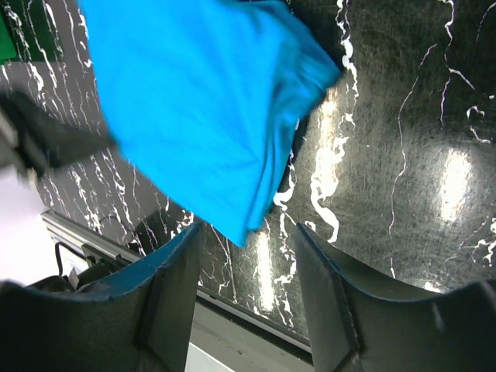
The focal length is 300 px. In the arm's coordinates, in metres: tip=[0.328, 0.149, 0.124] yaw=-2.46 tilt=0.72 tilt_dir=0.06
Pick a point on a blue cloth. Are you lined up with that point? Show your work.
Blue cloth: pixel (209, 83)
Where the gripper would land if lowered vertically: (336, 158)
Offset right in the image ≈ -0.095 m
Offset up in the image ≈ 0.051 m
Image right, in the arm's axes = (cos(yaw), sin(yaw)) = (cos(-2.46), sin(-2.46)) = (-0.777, -0.630)
Image up, in the arm's axes = (-sin(yaw), cos(yaw)) = (0.630, -0.777)
Move = offset right × image right + offset up × image up = -0.095 × (-0.777, -0.630) + 0.051 × (0.630, -0.777) = (0.106, 0.020) m
New position = tip + move = (0.328, 0.149) + (0.106, 0.020) = (0.434, 0.169) m
Distance to move = √(0.106² + 0.020²) = 0.108 m
Lined up (within 0.02 m)? 0.108 ≥ 0.02, so no
